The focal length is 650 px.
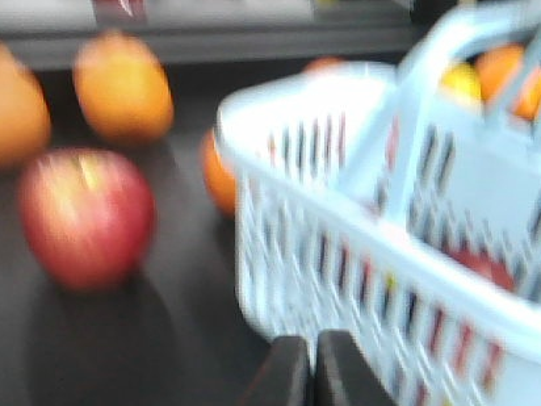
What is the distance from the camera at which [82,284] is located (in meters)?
0.474

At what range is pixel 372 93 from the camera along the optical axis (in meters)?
0.504

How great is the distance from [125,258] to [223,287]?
0.250 ft

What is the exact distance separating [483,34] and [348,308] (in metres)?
0.168

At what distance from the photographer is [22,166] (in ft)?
2.027

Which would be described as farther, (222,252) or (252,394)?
(222,252)

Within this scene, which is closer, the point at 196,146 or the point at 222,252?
the point at 222,252

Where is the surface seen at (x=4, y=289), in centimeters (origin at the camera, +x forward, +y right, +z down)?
(47.4, -18.7, 6.2)

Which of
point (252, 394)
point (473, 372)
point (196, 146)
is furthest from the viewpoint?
point (196, 146)

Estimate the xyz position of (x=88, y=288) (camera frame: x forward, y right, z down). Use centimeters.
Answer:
(47.7, -13.0, 6.2)

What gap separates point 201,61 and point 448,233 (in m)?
0.388

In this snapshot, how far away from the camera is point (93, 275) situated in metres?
0.470

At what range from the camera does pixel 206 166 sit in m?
0.571

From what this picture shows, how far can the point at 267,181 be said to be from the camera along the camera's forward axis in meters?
0.367

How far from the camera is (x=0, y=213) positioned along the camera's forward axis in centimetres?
55.1

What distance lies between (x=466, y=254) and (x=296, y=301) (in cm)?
14.8

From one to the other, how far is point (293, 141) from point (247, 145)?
96 mm

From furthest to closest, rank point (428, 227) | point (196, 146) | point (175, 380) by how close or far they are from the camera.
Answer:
point (196, 146)
point (428, 227)
point (175, 380)

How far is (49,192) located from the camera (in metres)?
0.449

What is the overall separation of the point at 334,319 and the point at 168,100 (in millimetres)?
374

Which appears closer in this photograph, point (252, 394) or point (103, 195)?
point (252, 394)

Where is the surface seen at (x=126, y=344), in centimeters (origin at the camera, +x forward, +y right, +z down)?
(43.8, -9.5, 9.4)

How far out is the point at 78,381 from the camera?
16.10 inches
